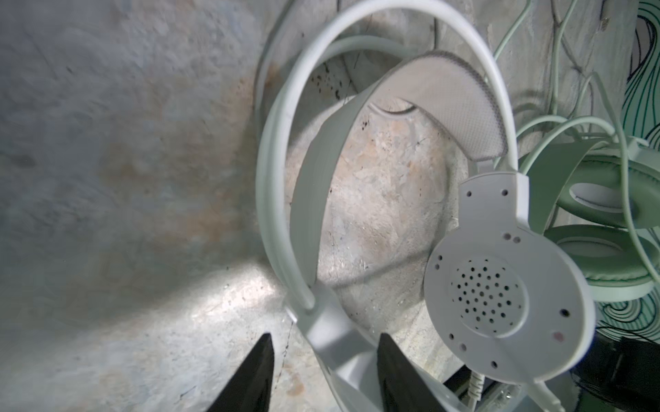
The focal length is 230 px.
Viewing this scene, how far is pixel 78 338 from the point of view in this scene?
3.88 inches

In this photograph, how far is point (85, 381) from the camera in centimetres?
10.2

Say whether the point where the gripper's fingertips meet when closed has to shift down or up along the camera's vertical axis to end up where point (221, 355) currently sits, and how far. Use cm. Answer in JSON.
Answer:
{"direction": "down", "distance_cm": 2.4}

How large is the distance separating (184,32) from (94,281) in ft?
0.352

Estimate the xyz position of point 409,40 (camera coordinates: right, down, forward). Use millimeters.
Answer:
(59, -112, 162)

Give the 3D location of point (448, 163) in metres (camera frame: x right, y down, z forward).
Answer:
(0.108, -0.040, 0.203)

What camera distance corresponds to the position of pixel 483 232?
0.166 metres

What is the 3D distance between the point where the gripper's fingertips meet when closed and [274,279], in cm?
5.5

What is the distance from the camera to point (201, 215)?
0.376 ft

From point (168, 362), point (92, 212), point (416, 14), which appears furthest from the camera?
point (416, 14)

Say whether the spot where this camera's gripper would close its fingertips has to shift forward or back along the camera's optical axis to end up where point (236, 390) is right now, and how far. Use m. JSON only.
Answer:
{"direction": "back", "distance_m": 0.033}

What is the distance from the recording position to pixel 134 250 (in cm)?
10.4

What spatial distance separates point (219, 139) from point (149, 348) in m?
0.101

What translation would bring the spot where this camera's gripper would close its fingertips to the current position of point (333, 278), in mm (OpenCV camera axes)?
(7, -8, 66)

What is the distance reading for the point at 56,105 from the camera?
0.282 ft

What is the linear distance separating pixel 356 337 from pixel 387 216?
10.2cm

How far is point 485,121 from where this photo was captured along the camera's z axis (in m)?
0.152

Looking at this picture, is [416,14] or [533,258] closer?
[533,258]

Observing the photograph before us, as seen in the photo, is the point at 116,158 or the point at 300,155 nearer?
the point at 116,158

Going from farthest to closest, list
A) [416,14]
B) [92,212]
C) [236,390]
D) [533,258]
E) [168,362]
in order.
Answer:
[416,14] → [533,258] → [168,362] → [92,212] → [236,390]

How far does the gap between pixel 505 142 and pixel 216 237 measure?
190mm

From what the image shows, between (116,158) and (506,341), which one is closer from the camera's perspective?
(116,158)

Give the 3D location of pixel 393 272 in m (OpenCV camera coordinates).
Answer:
(0.056, 0.046, 0.189)

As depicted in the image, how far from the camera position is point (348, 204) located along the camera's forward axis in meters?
0.157

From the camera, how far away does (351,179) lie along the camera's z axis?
0.509 ft

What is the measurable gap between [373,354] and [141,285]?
0.349 feet

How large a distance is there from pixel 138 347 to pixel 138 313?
0.053 ft
